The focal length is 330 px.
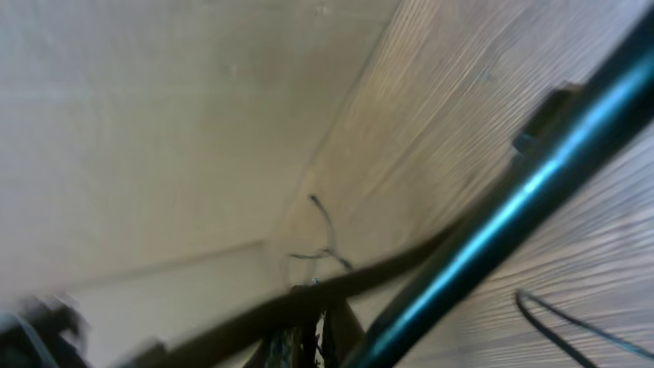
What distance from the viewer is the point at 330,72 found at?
54.2cm

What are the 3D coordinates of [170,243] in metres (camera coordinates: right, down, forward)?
(-0.401, 0.160, 0.860)

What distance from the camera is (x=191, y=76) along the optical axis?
17.48 inches

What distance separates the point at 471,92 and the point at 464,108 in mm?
22

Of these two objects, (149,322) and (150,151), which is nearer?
(150,151)

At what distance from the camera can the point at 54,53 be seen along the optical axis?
0.352 m

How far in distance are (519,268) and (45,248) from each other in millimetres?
832

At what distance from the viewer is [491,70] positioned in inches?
14.93

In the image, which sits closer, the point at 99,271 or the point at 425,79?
the point at 425,79

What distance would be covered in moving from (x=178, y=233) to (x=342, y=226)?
430 millimetres

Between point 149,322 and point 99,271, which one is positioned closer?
point 99,271

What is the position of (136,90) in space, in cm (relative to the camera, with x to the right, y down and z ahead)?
(-24.4, -12.0, 42.9)

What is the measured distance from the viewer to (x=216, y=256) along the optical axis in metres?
1.081

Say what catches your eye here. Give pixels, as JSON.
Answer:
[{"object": "dark cable", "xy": [235, 326]}]

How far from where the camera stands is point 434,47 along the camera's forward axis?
437 mm

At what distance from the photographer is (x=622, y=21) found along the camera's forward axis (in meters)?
0.279

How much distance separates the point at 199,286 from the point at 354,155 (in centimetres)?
70.2

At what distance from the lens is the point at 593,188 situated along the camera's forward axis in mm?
315
